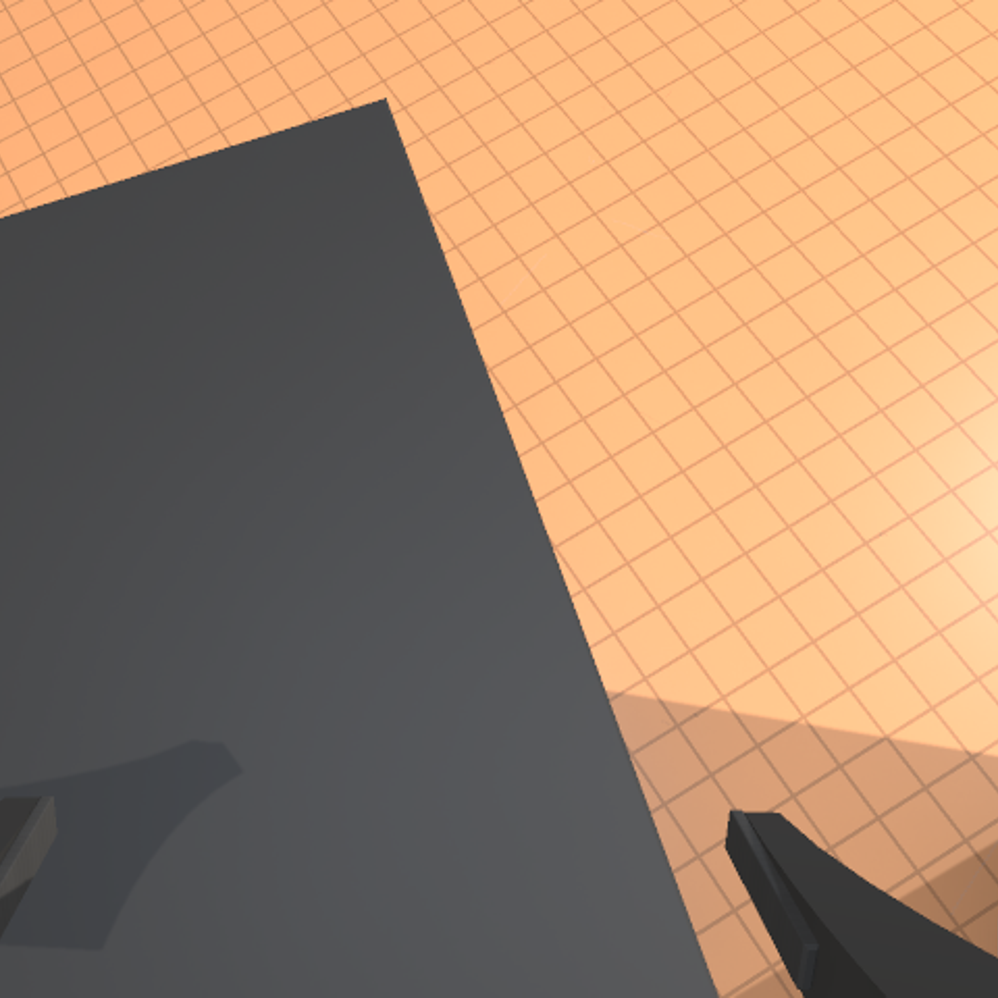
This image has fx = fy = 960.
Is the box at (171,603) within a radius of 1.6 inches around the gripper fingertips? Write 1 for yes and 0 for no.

0

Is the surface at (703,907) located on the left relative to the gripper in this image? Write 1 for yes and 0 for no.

0

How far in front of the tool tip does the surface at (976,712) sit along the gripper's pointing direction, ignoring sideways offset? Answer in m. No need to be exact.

Approx. 0.10 meters.

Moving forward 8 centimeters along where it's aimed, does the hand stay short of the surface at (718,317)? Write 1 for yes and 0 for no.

1

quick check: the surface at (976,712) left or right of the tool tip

Right, as far as I can tell.

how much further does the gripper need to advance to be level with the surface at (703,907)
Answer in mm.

Estimated 81 millimeters.

